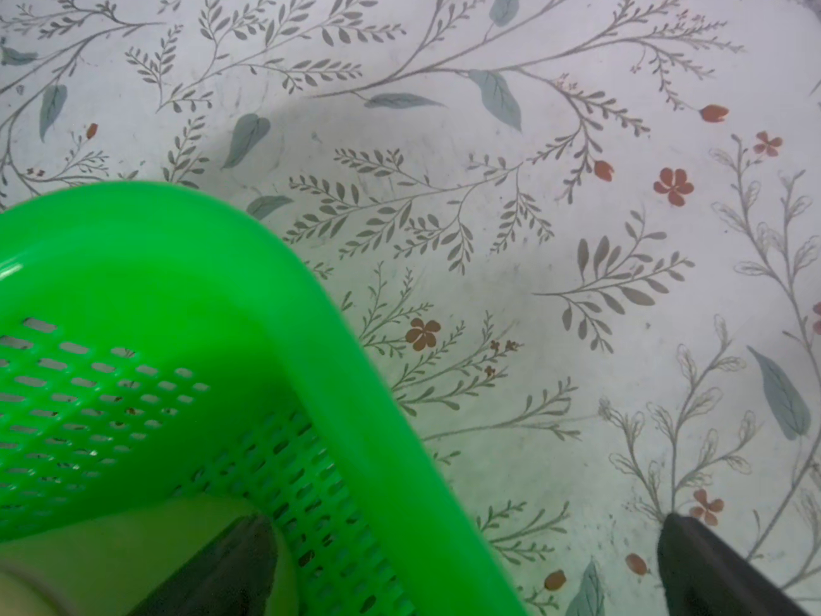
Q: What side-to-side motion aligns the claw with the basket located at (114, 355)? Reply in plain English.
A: Seen from the wrist camera, the basket located at (114, 355) is offset from the fingertips by 4.2 in left.
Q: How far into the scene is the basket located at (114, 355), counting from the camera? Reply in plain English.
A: From the lens, the basket located at (114, 355) is about 5.0 in away.
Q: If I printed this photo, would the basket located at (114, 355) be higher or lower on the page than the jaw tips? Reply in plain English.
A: In the photo, the basket located at (114, 355) appears higher than the jaw tips.
